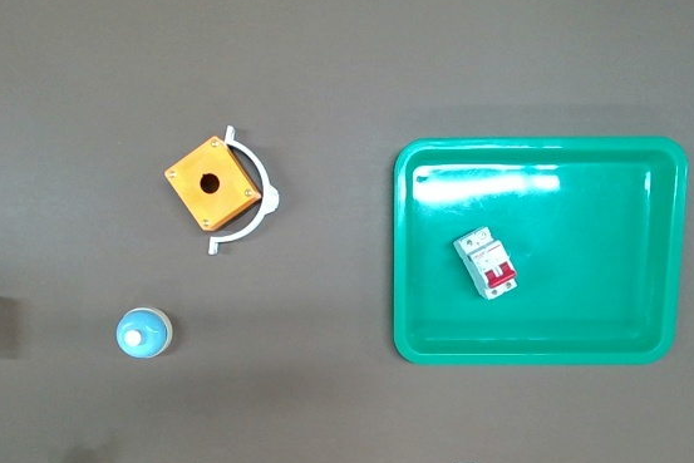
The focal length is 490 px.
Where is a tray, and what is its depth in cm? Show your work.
Pixel: (564, 221)
Opposite edges: (394, 250), (682, 250)
Apparent size = 682 - 394 = 288 px
Actual size ≈ 33.4 cm
Depth = focal length × actual size / apparent size = 490 × 33.4 / 288 = 56.8 cm
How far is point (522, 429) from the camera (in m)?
0.619
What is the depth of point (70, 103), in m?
0.584
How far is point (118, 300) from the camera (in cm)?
61.3
